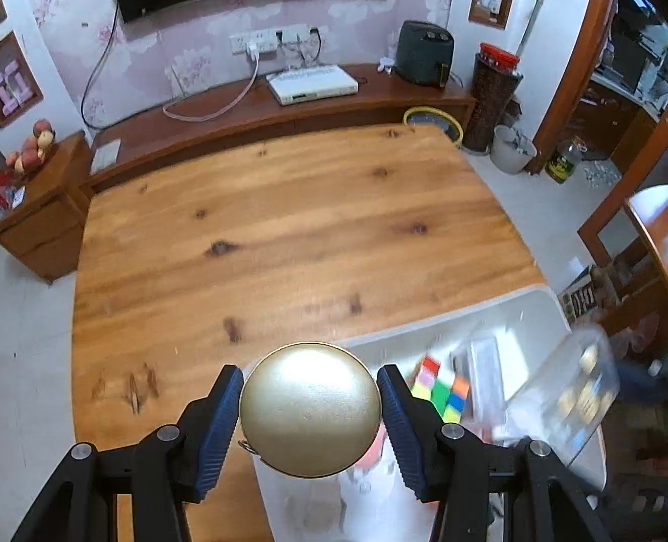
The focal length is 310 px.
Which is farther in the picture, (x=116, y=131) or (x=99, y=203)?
(x=116, y=131)

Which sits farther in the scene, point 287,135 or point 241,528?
point 287,135

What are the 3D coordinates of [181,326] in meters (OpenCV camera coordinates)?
(-0.168, 0.060, 0.308)

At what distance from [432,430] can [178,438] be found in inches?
2.68

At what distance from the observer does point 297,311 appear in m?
0.326

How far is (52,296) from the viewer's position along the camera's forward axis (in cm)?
96.1

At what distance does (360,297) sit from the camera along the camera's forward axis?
1.108 ft

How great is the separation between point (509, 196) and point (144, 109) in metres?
1.778

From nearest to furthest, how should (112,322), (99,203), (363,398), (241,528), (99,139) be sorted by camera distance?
(363,398) → (241,528) → (112,322) → (99,203) → (99,139)

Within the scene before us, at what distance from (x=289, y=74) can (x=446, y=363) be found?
1.246 m

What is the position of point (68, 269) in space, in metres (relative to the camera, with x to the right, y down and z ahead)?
(-1.163, -0.032, 0.997)

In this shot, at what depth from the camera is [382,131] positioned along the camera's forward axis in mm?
500

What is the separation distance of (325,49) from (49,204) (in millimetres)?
1298

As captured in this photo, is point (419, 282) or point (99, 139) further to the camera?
point (99, 139)

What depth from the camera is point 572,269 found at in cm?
117.3

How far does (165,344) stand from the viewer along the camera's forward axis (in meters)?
0.296

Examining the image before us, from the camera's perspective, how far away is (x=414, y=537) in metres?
0.209

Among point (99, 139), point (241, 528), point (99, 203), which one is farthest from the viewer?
point (99, 139)

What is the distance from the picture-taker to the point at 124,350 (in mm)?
288

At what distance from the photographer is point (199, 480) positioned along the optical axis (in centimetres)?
5.7

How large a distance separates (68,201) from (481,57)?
5.908 feet

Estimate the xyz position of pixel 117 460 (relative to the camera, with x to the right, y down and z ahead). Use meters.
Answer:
(-0.056, 0.049, 0.055)

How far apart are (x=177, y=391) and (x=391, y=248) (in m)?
0.294
